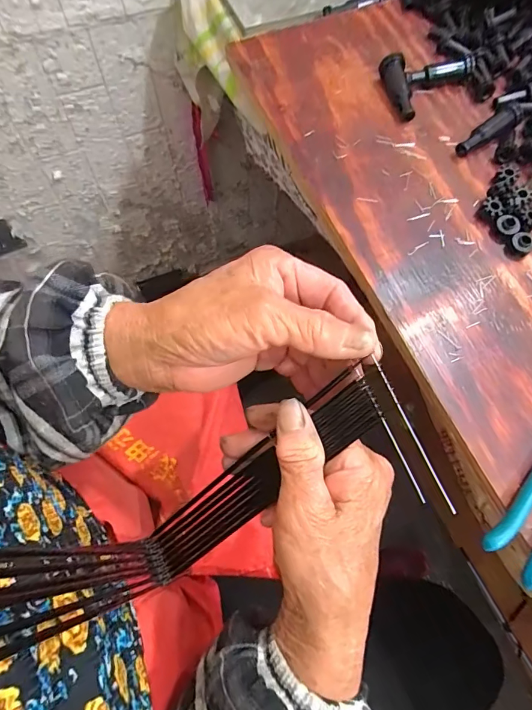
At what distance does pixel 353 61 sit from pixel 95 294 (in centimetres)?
38.4

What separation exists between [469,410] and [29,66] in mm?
723

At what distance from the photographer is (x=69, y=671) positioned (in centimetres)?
18.2

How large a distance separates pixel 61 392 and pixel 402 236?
11.23 inches

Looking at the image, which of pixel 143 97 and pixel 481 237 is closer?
pixel 481 237

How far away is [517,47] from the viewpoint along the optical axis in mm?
425

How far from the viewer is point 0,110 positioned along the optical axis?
0.620 meters

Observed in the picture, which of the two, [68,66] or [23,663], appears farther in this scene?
[68,66]

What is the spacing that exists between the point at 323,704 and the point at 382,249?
0.991 ft

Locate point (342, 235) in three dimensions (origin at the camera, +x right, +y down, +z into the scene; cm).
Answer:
(6.5, -10.1, 35.1)

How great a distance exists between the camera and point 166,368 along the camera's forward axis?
21.6 cm

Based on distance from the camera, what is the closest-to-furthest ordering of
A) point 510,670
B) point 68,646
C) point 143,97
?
point 68,646 → point 143,97 → point 510,670

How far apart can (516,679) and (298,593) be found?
102.5 centimetres

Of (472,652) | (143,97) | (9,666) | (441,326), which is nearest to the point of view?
(9,666)

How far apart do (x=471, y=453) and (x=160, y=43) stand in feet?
2.316

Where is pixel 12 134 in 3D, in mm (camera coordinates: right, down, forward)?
(-403, -352, 657)

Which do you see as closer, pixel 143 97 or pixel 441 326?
pixel 441 326

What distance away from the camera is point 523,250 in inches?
13.28

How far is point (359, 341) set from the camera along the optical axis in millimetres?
204

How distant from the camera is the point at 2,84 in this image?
0.592 meters

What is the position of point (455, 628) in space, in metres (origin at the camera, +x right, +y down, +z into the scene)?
(0.216, 0.312, 0.470)

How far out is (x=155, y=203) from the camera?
3.013 feet

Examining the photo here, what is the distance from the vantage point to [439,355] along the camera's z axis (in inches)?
12.30
